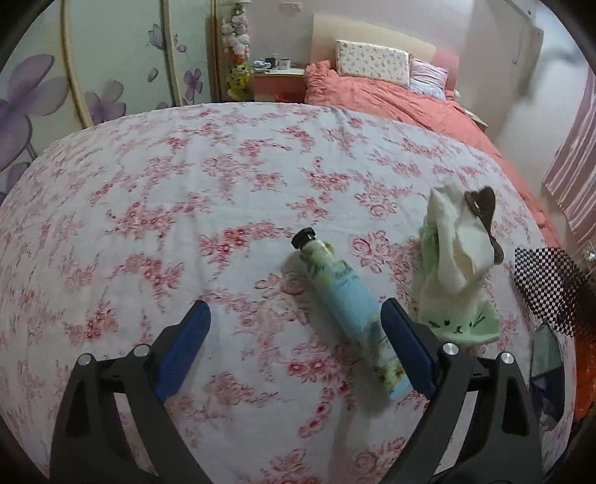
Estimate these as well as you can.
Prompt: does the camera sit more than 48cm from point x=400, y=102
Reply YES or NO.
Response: YES

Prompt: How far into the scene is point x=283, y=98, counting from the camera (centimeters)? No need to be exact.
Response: Approximately 158cm

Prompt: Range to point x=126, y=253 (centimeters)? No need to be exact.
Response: Approximately 15cm

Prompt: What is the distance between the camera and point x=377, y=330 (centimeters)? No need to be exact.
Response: Approximately 11cm

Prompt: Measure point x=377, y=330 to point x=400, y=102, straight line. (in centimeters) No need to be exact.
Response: Approximately 159cm

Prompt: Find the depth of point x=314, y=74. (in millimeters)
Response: Approximately 1317mm

